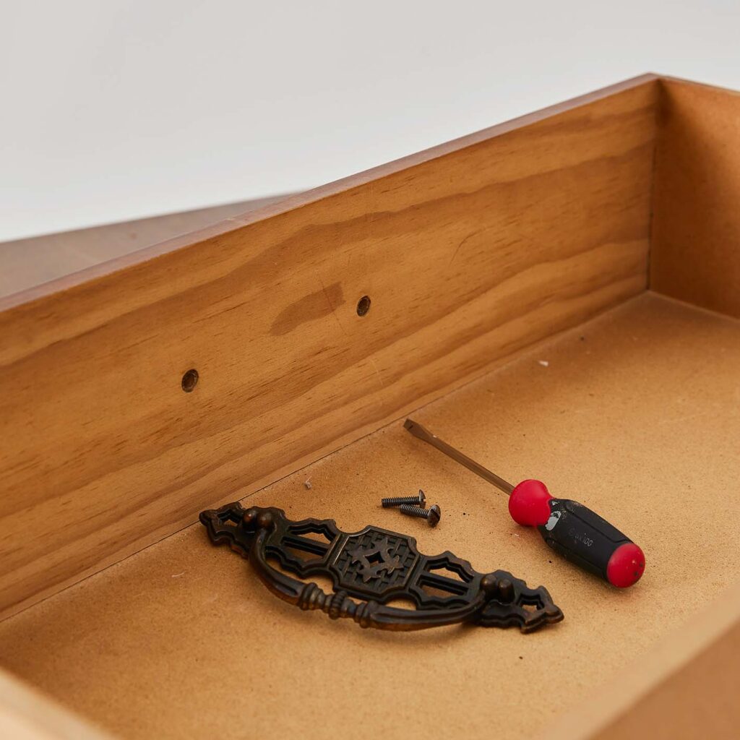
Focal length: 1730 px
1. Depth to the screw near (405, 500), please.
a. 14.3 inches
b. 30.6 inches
b
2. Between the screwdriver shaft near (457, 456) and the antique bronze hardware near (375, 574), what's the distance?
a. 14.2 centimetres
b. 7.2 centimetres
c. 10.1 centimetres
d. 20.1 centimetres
c
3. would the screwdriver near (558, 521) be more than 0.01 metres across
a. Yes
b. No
a
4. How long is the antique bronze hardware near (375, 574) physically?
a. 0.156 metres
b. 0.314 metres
a
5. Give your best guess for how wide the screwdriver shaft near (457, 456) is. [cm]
0.4 centimetres
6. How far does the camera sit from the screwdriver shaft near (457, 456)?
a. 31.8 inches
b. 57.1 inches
a
